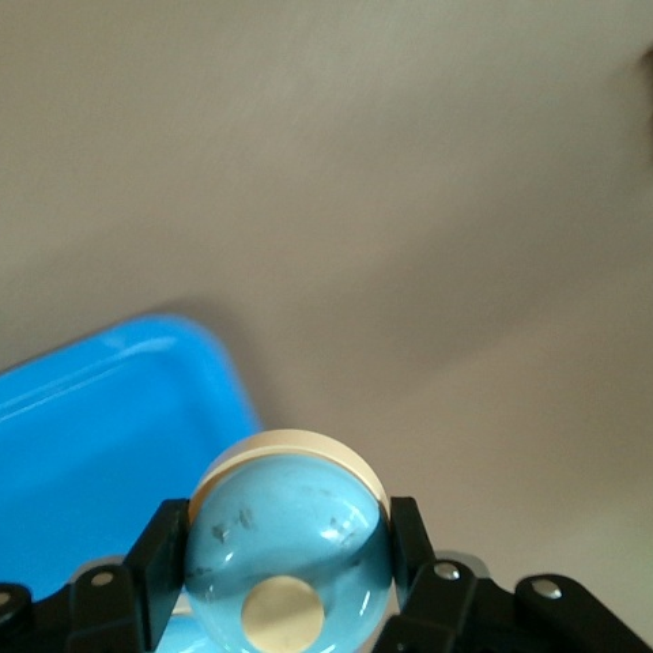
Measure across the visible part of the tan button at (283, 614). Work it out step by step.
Physical size ≈ 1.9 cm
Endpoints: (242, 614), (324, 614)
Size in pixels = 324 - 242 = 82 px
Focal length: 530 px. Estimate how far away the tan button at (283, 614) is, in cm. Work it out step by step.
Depth = focal length × physical size / size in pixels = 530 × 1.9 / 82 = 12.3 cm
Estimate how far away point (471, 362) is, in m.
0.335
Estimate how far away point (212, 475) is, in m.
0.150
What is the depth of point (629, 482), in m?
0.390
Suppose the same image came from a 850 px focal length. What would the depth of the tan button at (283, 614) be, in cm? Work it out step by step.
Depth = focal length × physical size / size in pixels = 850 × 1.9 / 82 = 19.7 cm
